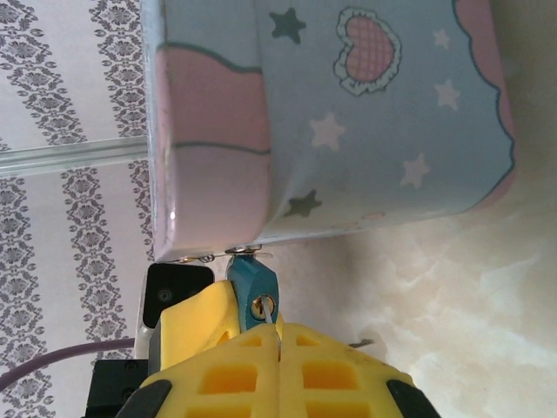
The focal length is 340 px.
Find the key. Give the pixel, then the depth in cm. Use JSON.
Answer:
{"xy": [267, 308], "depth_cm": 11.6}

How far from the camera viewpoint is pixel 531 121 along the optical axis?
8.5 centimetres

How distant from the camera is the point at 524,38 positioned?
0.273 feet

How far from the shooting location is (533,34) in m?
0.081

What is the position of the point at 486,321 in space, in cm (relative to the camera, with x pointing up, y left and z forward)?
(-3.5, -6.7, 10.9)

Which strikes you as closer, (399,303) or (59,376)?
(399,303)

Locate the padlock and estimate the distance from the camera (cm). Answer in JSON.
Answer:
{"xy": [251, 280], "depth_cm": 11.8}

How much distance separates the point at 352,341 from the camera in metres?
0.193

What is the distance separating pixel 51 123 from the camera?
0.626 meters

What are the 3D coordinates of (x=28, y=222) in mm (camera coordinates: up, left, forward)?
(-19, 491, 663)

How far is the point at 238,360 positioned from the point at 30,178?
797 mm

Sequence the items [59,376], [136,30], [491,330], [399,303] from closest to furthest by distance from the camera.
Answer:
[491,330] → [399,303] → [136,30] → [59,376]

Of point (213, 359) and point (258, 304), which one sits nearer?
point (213, 359)

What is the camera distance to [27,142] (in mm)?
657

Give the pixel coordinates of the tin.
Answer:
[374, 131]

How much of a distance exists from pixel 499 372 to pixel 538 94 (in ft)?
0.277

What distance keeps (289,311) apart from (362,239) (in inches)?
5.51

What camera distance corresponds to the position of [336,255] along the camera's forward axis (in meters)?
0.191

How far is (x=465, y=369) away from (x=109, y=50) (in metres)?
0.594

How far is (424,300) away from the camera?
0.134 metres
